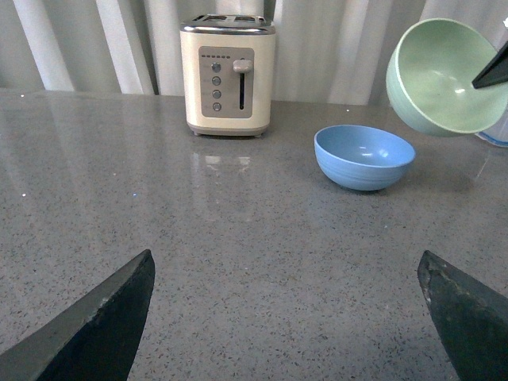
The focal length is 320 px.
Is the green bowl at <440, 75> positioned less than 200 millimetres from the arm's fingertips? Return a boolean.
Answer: false
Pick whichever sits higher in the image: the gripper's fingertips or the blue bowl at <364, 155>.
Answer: the blue bowl at <364, 155>
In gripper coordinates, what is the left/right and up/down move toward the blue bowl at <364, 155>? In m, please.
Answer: right 0.162 metres, down 0.121 metres
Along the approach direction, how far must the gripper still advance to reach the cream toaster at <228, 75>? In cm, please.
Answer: 44.2 centimetres
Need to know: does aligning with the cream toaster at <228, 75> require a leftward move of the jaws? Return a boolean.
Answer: true
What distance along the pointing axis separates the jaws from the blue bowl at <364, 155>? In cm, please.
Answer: 37.2 centimetres
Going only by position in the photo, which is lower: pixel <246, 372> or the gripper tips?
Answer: pixel <246, 372>
